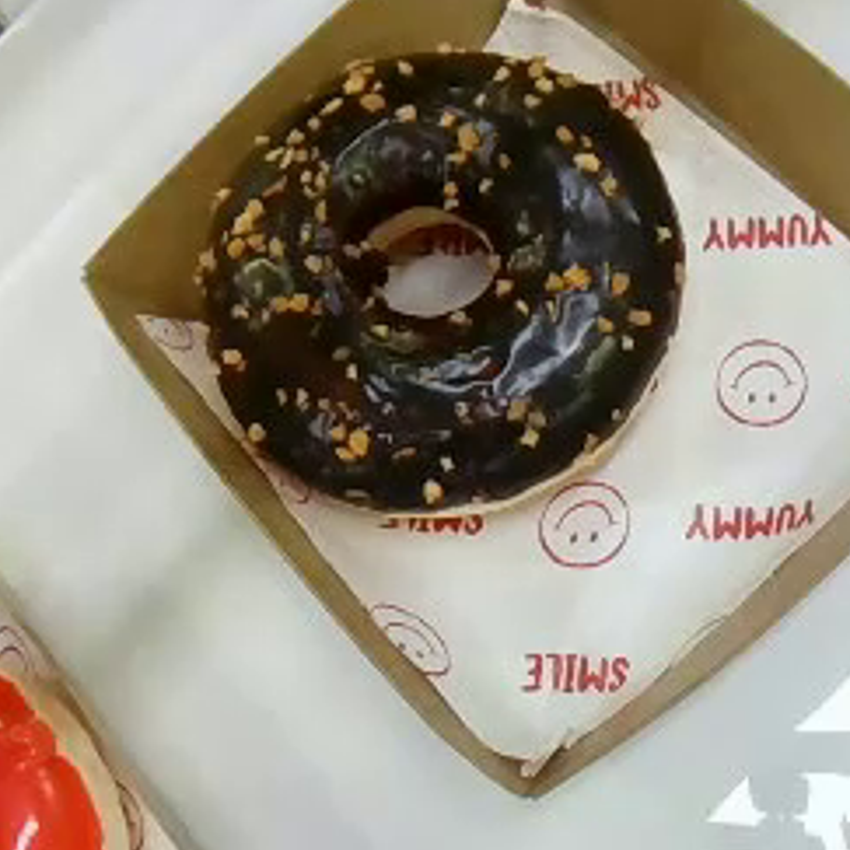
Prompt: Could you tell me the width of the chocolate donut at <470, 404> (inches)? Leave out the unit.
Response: 3.5

